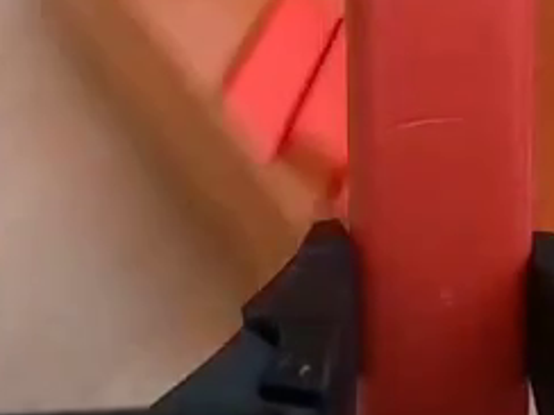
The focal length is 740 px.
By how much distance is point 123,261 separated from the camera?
0.216 metres

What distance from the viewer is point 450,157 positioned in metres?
0.088

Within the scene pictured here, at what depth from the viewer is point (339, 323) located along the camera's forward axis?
7.7 cm

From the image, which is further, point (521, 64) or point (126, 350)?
point (126, 350)

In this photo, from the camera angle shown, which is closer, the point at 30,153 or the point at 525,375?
the point at 525,375

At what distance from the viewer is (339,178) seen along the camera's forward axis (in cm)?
24.6

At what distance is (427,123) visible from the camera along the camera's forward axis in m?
0.088

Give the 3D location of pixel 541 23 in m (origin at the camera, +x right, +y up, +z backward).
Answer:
(0.099, 0.069, -0.261)

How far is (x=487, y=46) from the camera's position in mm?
86

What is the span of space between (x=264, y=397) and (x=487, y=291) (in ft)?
0.124

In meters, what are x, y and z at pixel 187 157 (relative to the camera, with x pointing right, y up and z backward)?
(-0.026, 0.015, -0.225)

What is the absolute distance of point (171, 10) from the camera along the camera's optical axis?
0.252m

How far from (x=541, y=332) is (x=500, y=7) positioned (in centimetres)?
3.9

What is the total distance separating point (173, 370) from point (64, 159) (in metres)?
0.067

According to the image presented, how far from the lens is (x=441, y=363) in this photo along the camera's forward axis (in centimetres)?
9.1

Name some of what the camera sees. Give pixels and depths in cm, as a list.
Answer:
- red block (439, 182): 8.9 cm

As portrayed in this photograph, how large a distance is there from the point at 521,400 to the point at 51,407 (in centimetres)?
14.0
